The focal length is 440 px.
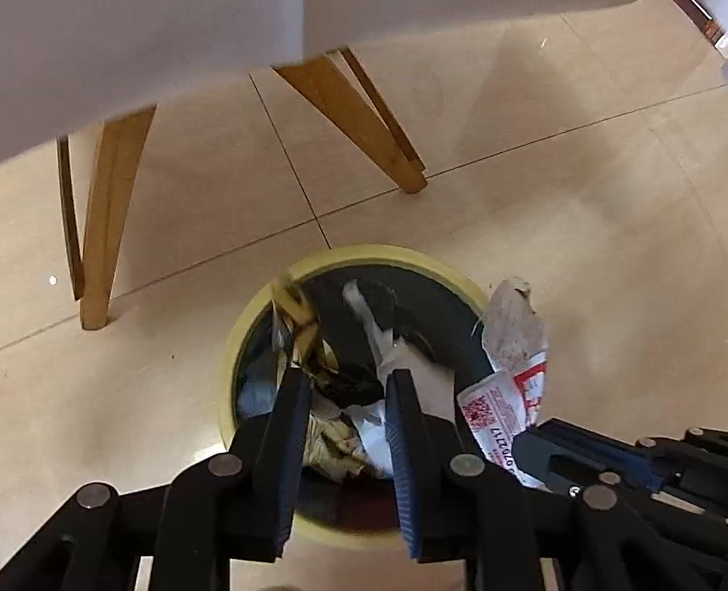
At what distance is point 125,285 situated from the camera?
0.53 meters

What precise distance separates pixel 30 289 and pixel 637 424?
3.024 ft

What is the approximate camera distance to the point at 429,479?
76 mm

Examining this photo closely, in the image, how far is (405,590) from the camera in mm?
490

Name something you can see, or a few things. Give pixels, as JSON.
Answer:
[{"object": "round bin", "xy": [235, 345]}, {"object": "white package", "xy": [374, 333]}]

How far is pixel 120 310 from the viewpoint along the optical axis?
1.711 feet

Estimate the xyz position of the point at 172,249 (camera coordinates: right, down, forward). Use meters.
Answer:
(-0.260, -0.060, 0.554)

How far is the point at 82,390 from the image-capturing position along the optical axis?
48.3 centimetres

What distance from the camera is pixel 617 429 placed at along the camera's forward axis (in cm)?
54.1

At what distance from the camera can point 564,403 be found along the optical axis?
54.2cm

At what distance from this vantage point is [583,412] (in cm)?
54.2

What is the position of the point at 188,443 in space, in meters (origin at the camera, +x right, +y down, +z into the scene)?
(-0.212, 0.184, 0.486)
